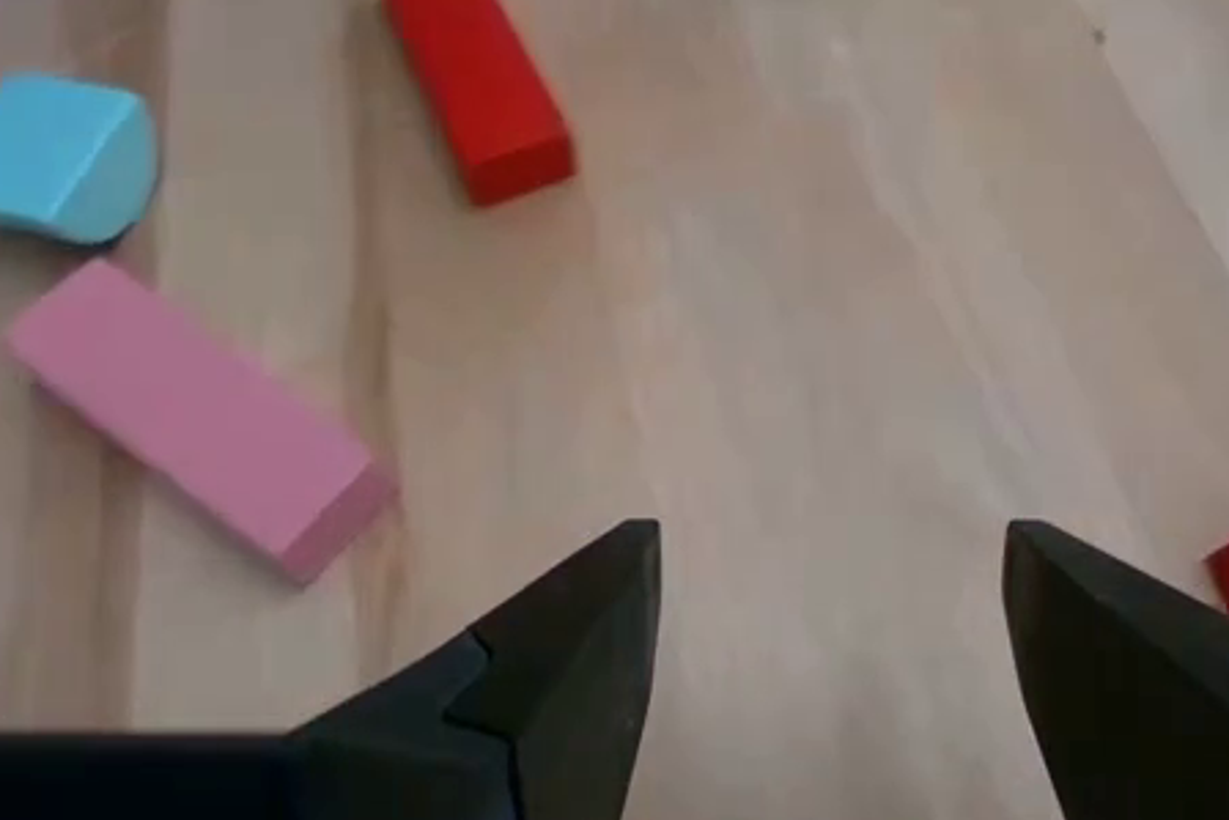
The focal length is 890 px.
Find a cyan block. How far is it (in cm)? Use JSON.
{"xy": [34, 149], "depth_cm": 17.6}
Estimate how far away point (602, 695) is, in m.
0.079
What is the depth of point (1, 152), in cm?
17.5
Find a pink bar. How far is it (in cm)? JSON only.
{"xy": [193, 418], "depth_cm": 15.6}
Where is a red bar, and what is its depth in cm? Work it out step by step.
Position in the image: (473, 61)
Endpoints: (419, 84), (519, 39)
Size in the image = sqrt((519 - 419)**2 + (84 - 39)**2) = 110 px
Real size ~ 2.5 cm
Distance = focal length * real size / size in the image = 890 * 2.5 / 110 = 20.2 cm
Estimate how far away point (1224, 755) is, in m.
0.063
